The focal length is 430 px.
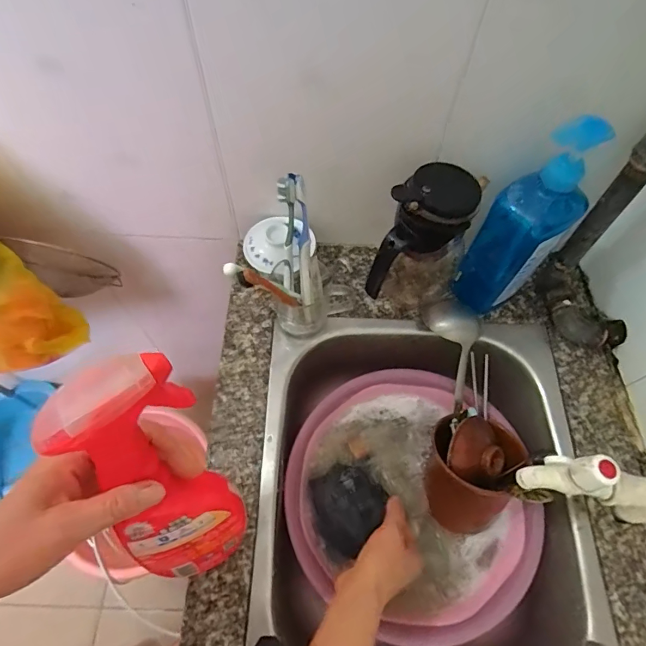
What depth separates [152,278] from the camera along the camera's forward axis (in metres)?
0.681

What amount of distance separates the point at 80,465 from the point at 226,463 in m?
0.211

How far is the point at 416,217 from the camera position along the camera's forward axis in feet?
1.420

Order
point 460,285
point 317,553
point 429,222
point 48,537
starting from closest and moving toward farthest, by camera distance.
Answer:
point 48,537 < point 429,222 < point 317,553 < point 460,285

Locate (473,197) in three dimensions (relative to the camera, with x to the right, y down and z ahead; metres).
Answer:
(0.152, -0.128, 0.437)

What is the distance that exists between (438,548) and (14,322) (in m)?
0.583

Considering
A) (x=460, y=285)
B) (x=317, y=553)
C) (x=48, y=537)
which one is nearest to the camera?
(x=48, y=537)

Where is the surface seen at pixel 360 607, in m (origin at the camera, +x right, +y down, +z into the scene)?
(0.033, 0.248, 0.375)

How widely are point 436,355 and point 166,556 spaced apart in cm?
46.3

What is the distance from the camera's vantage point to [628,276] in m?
0.550

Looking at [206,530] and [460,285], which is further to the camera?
[460,285]

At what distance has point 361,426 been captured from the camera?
59.3cm

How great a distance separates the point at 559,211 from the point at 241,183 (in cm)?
37.0

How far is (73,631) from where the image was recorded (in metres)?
1.044

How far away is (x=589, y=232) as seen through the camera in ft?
1.665

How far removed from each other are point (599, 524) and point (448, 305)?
29.2 centimetres

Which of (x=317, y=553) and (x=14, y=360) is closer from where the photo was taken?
(x=317, y=553)

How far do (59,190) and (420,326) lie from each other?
1.688 feet

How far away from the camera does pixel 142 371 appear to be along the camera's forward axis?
25.6cm

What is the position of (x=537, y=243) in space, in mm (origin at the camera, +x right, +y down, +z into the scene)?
(227, -84, 454)

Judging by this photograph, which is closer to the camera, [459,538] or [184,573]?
[184,573]

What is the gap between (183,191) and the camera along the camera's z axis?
57.5 cm

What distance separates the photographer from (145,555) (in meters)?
0.354
